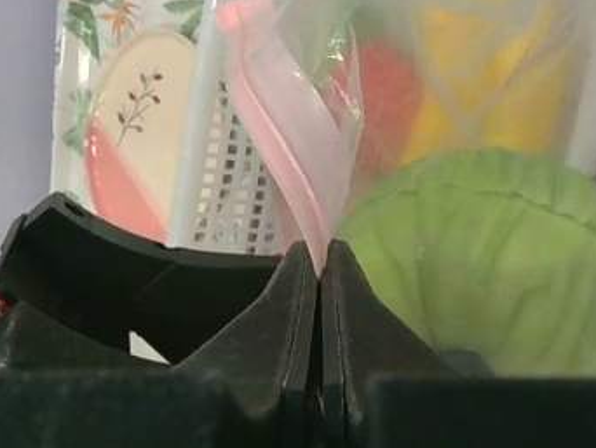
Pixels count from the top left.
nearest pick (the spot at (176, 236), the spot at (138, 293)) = the spot at (138, 293)
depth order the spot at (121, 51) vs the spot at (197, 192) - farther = the spot at (121, 51)
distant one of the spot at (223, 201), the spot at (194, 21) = the spot at (194, 21)
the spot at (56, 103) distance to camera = 76.0 cm
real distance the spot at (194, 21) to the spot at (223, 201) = 19.7 cm
